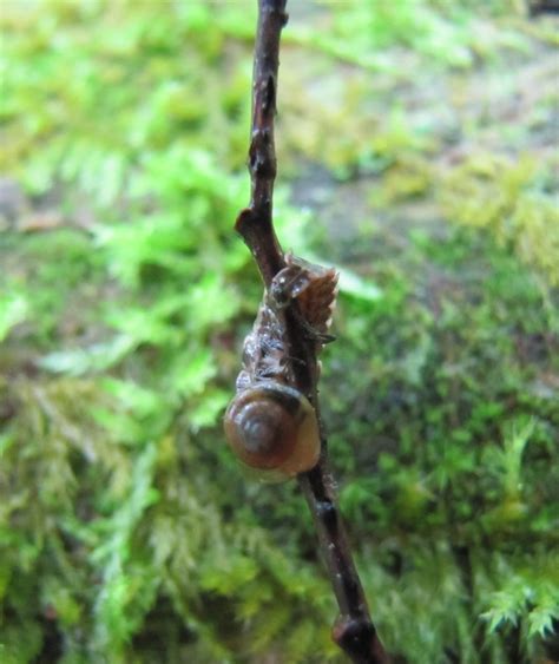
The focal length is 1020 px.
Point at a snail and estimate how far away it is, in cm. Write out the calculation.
Pixel: (271, 376)
Edge pixels: (262, 478), (300, 258)
Size in the image = √((300 - 262)² + (478 - 258)²) = 223 px
Physical size ≈ 1.7 cm
Distance from the camera = focal length · physical size / size in the image = 1020 · 1.7 / 223 = 7.8 cm
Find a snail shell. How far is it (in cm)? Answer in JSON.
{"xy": [274, 429], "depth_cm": 7.6}
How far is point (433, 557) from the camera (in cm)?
9.9
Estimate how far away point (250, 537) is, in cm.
10.2
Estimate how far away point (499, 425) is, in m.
0.103
